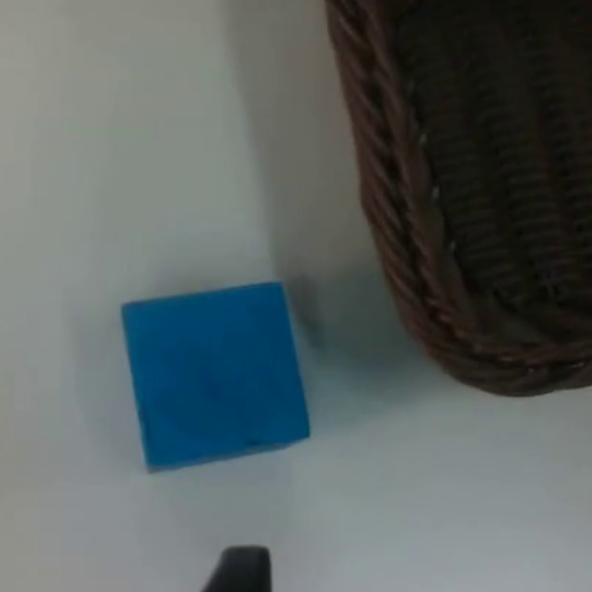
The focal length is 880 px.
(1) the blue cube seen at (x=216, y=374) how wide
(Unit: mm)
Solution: about 48 mm
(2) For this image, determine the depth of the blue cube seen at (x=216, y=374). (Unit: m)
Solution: about 0.259 m
